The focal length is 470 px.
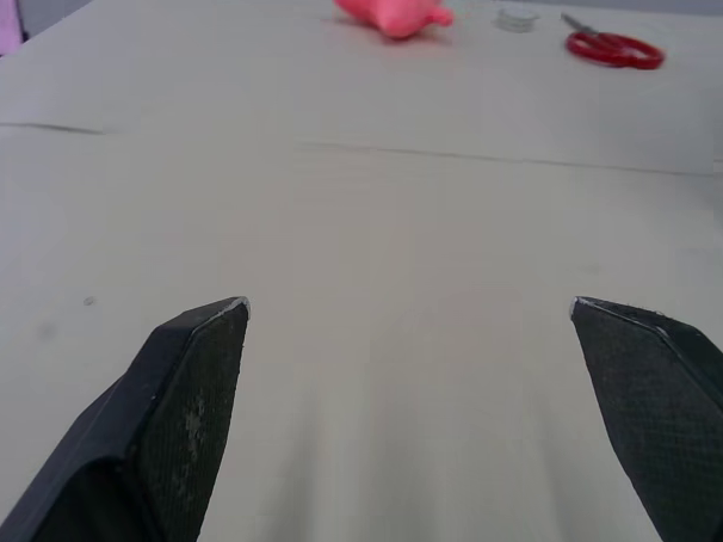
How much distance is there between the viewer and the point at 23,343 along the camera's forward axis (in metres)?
0.176

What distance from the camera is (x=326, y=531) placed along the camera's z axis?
13.2 centimetres

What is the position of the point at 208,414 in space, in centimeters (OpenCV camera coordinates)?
(-2.5, 2.3, 7.6)

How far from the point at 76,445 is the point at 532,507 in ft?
0.404

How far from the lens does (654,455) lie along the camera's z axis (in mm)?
73

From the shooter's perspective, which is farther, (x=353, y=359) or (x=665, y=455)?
(x=353, y=359)

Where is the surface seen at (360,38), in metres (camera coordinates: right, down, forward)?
(-0.001, -0.222, 0.448)

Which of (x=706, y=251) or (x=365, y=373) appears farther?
(x=706, y=251)

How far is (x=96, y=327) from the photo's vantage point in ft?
0.598

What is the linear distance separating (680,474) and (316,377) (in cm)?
11.9

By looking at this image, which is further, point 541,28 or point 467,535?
point 541,28

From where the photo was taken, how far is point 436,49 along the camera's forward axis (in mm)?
435

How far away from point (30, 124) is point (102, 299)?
0.616 ft

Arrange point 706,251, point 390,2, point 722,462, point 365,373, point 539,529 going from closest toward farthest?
1. point 722,462
2. point 539,529
3. point 365,373
4. point 706,251
5. point 390,2

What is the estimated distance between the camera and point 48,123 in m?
0.306

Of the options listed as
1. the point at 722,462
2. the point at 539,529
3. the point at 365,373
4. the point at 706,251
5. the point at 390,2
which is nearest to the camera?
the point at 722,462

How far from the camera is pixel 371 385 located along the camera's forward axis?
6.58 inches

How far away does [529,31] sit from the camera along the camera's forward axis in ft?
1.619

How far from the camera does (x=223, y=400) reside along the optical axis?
0.279 feet

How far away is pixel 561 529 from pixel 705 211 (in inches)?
8.44

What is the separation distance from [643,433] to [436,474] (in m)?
0.081

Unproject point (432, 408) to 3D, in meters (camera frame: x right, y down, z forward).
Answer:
(0.024, 0.047, 0.160)

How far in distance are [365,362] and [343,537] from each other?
0.194 ft
